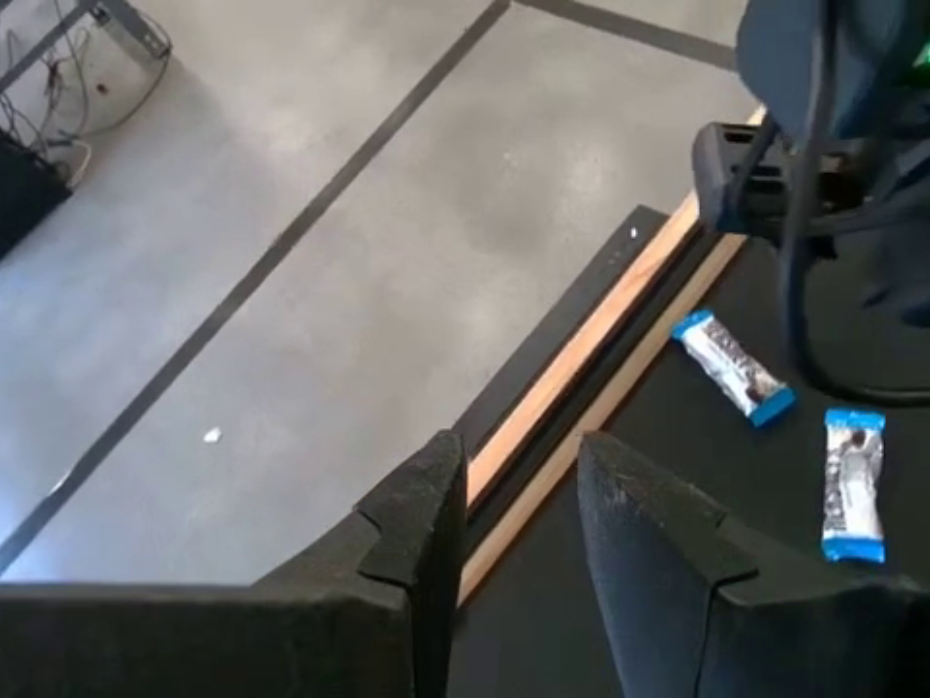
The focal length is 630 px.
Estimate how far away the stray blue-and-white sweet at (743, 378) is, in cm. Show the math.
Real size ≈ 9.1 cm
Opposite edges: (684, 319), (779, 414)
Size in the image = √((779 - 684)² + (414 - 319)²) = 134 px
Distance = focal length · real size / size in the image = 630 · 9.1 / 134 = 42.8 cm
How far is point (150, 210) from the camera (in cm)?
218.0
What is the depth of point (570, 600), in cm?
41.4
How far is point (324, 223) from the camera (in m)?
1.877
